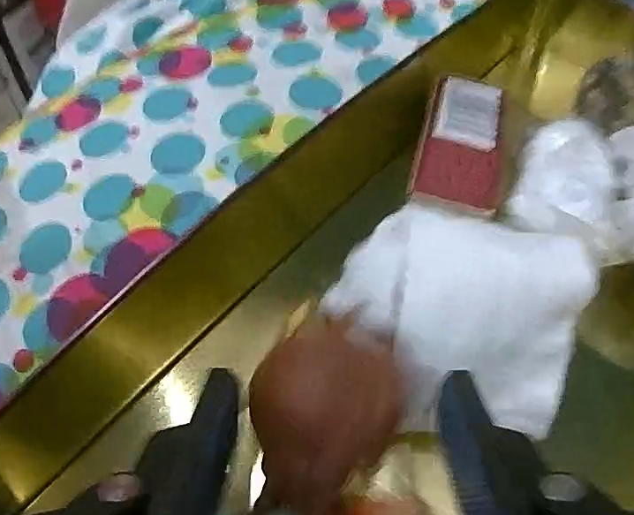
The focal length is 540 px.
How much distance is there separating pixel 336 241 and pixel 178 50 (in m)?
0.148

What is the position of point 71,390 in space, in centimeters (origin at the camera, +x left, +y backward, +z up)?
(6.6, -13.3, -3.6)

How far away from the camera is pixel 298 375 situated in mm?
111

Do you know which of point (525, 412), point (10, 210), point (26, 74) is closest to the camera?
point (525, 412)

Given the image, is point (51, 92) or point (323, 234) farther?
point (51, 92)

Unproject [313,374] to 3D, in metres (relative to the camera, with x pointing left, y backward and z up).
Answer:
(0.001, -0.111, -0.024)

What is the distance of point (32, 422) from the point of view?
0.410 feet

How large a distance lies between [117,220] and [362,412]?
0.143m

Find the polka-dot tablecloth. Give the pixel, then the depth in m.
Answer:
(129, 140), 0.233 m

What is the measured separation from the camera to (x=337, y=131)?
166mm

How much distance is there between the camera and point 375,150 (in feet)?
0.645

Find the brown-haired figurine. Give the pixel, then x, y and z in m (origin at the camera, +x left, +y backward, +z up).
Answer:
(328,424), at (-0.002, -0.106, -0.034)

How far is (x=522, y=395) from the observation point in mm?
137

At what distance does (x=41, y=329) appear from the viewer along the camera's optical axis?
18.4 cm

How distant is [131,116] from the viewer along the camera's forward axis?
0.242 meters

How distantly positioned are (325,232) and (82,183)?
11.0 cm

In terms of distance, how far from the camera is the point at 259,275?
7.19 inches

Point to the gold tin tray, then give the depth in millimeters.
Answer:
(129, 353), 146 millimeters

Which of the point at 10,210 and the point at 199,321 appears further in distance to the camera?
the point at 10,210

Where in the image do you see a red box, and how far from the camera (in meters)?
(460,158), 0.177 meters

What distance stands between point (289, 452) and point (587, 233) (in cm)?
11.5
